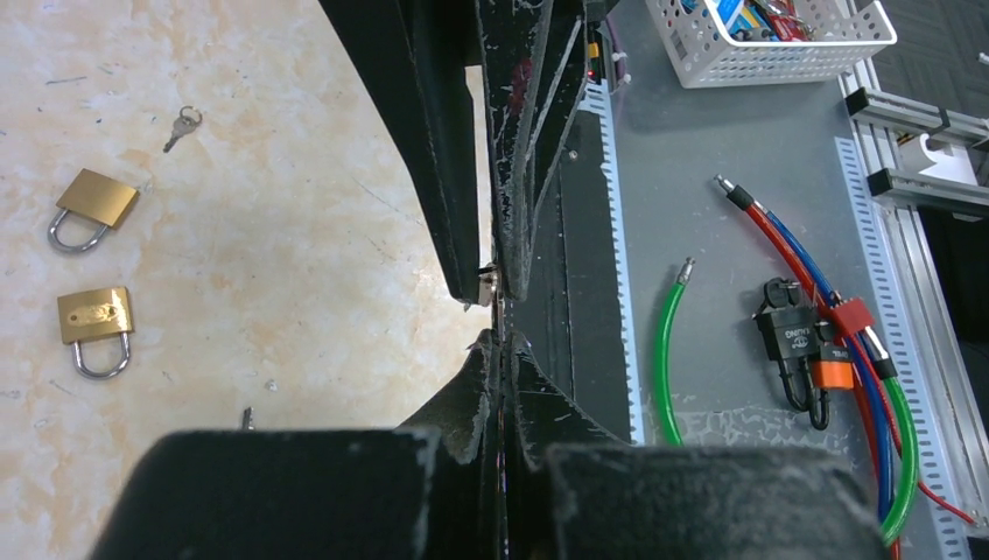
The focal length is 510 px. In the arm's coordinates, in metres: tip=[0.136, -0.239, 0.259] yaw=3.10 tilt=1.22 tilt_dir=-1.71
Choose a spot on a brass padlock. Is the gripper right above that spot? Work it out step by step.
Brass padlock: pixel (97, 197)
Where the gripper would land: (414, 413)
Error right in the picture ≈ -0.228 m
Error up in the picture ≈ 0.133 m
Picture right, in the arm's axes = (cos(yaw), sin(yaw)) = (cos(3.10), sin(3.10)) = (-0.999, 0.042)
Picture up, in the arm's axes = (-sin(yaw), cos(yaw)) = (-0.042, -0.999)
Move = error right * picture right + error up * picture up = -0.228 * (-0.999, 0.042) + 0.133 * (-0.042, -0.999) = (0.222, -0.142) m
Target = tip + move = (0.136, -0.239) + (0.222, -0.142) = (0.358, -0.381) m
Distance to move = sqrt(0.222^2 + (-0.142)^2) = 0.264 m
Lined up (within 0.02 m)? 0.264 >= 0.02, so no
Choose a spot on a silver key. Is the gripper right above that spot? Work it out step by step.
Silver key: pixel (190, 117)
Where the gripper would land: (414, 413)
Error right in the picture ≈ -0.190 m
Error up in the picture ≈ 0.216 m
Picture right, in the arm's axes = (cos(yaw), sin(yaw)) = (cos(3.10), sin(3.10)) = (-0.999, 0.042)
Picture up, in the arm's axes = (-sin(yaw), cos(yaw)) = (-0.042, -0.999)
Move = error right * picture right + error up * picture up = -0.190 * (-0.999, 0.042) + 0.216 * (-0.042, -0.999) = (0.181, -0.224) m
Target = tip + move = (0.136, -0.239) + (0.181, -0.224) = (0.317, -0.463) m
Distance to move = sqrt(0.181^2 + (-0.224)^2) = 0.288 m
Lined up (within 0.02 m)? 0.288 >= 0.02, so no
